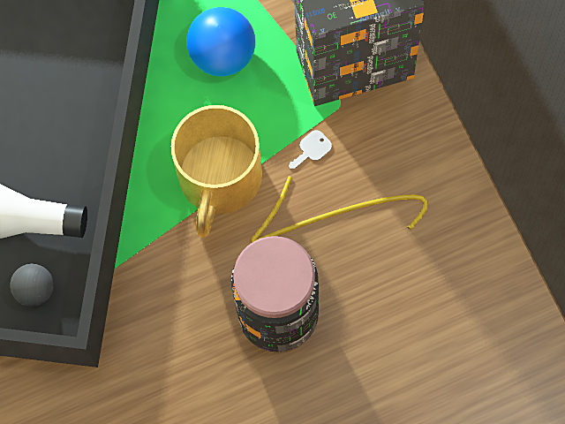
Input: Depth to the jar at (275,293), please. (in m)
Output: 1.28 m
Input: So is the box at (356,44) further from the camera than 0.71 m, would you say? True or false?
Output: true
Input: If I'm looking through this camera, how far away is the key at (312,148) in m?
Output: 1.46 m
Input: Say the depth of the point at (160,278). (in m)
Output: 1.43 m
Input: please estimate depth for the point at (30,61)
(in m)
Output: 1.50 m
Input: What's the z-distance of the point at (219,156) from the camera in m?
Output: 1.46 m
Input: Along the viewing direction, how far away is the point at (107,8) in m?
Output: 1.51 m
